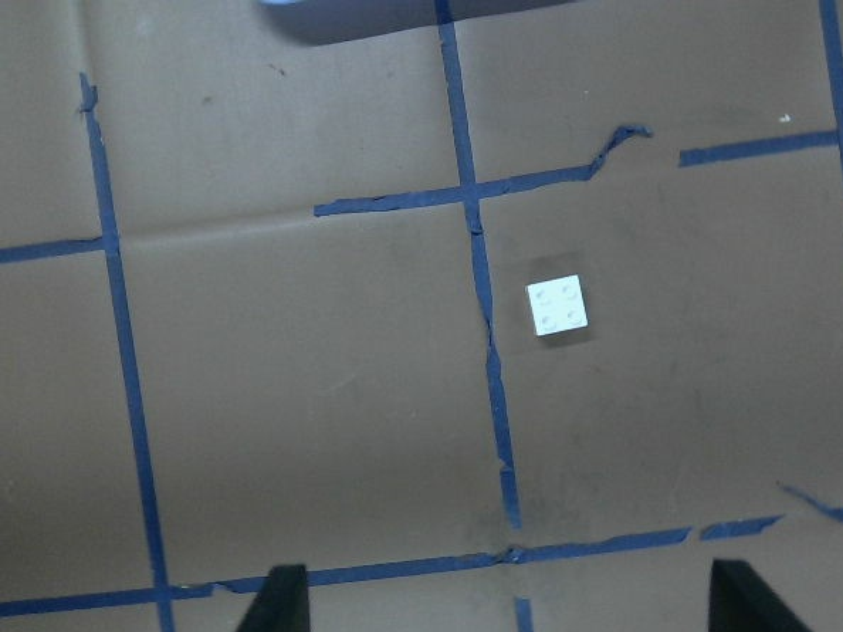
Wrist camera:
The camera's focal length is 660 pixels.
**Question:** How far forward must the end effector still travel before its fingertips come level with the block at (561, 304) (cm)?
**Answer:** 25

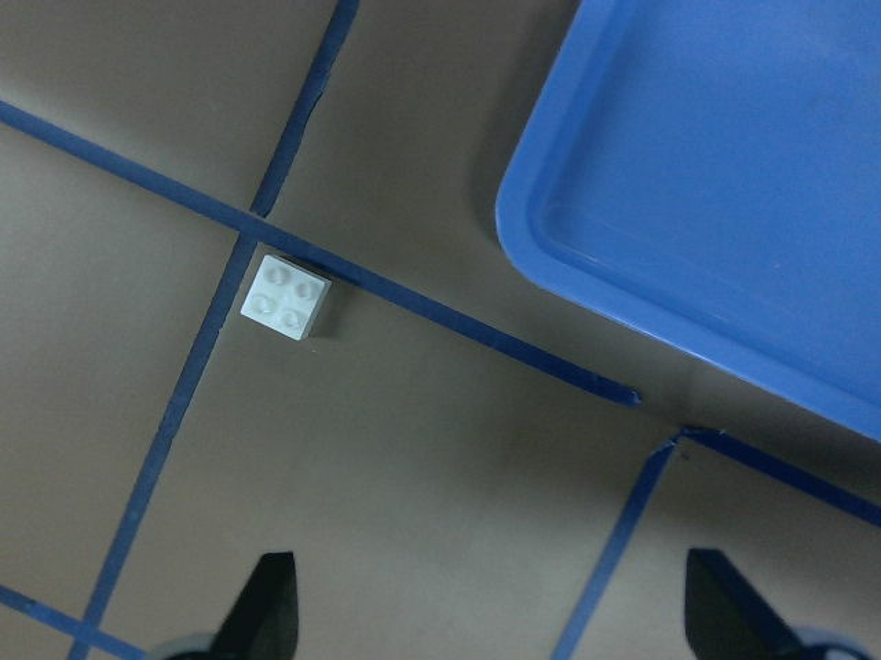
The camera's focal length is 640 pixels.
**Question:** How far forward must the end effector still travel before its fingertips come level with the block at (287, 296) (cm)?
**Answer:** 15

